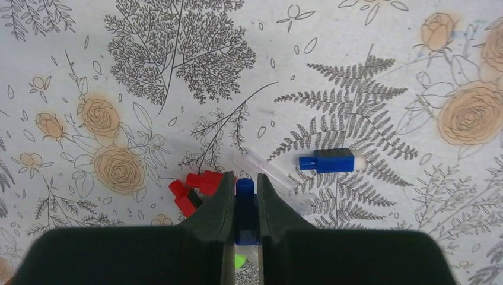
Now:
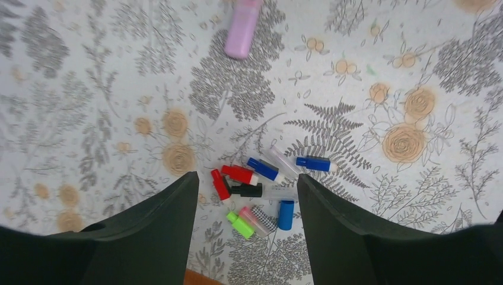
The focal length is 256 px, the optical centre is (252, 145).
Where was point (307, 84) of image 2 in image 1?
[310, 27]
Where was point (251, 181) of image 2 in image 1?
hidden
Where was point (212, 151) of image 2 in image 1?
[166, 154]
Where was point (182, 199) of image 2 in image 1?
on the gripper
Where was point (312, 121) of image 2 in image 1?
[322, 92]
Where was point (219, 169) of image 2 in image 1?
[182, 179]
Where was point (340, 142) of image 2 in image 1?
[369, 122]
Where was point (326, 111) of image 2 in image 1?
[345, 74]
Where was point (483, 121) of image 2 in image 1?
out of view
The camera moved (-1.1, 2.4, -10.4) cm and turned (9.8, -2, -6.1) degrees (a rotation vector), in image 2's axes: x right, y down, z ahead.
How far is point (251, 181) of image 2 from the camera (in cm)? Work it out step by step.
Match in image 1: hidden, so can't triangulate
Estimated depth ≈ 27.1 cm
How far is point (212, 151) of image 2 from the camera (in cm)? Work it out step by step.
Match in image 1: (166, 154)
Lens distortion: small
Without the rotation = (166, 154) rotated by (-9.8, 2, 6.1) degrees = (172, 189)
Shift in x = 172 - 212 = -40 px
Pixels from centre = 172 - 252 = -80 px
Depth = (focal length * move right - pixels from centre * move ahead) / shift = (256 * (-1.1) - (-80) * (-10.4)) / (-40) = (-281.6 - 832) / (-40) = -1113.6 / (-40) = 27.8 cm
